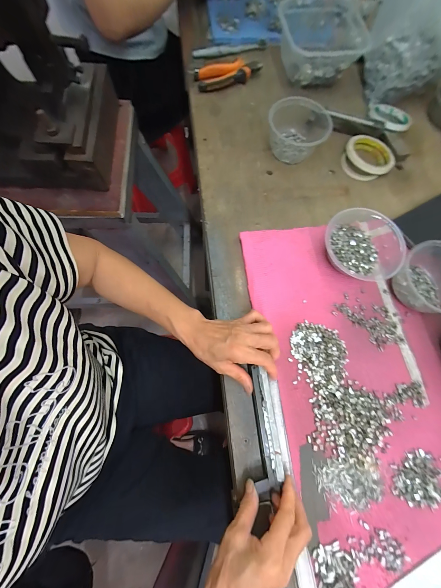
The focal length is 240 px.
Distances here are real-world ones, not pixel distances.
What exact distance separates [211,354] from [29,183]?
0.480 meters

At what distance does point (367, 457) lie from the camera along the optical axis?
1.085ft

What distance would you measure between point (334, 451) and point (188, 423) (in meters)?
0.747

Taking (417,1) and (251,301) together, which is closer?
(251,301)

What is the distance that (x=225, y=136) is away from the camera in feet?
1.636

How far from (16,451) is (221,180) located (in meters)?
0.468

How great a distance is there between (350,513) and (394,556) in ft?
0.217

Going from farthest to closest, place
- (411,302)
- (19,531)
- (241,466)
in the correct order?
(411,302) > (241,466) > (19,531)

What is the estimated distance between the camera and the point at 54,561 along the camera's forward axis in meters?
0.533

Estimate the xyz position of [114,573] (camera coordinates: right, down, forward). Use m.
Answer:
(-0.357, 0.945, 0.808)

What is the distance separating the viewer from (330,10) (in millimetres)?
561

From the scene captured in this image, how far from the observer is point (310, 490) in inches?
12.64

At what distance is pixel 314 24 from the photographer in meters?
0.580

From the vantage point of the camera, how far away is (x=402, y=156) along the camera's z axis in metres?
0.480

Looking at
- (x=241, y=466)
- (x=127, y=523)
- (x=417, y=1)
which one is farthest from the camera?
(x=417, y=1)

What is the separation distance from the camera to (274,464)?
12.15 inches

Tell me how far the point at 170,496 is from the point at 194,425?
57.3 centimetres

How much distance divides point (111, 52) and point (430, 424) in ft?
3.480

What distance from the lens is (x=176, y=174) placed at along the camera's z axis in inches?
44.27

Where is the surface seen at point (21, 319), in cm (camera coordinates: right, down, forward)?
(-18.2, 2.3, 21.9)

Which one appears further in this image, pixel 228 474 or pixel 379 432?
pixel 228 474

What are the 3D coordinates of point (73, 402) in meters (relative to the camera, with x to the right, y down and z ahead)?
(-0.169, 0.125, 0.275)

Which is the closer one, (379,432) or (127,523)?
(379,432)
